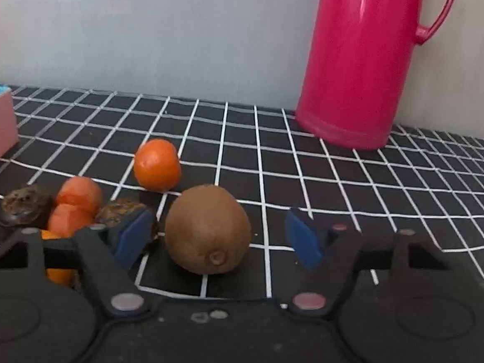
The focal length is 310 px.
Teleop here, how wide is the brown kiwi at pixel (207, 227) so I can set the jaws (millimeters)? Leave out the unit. 50
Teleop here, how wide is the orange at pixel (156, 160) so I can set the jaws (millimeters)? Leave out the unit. 36
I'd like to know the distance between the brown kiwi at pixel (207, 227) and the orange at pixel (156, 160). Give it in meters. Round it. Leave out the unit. 0.08
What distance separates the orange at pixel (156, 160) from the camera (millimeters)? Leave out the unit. 231
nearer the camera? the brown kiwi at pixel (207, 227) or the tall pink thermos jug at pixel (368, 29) brown kiwi
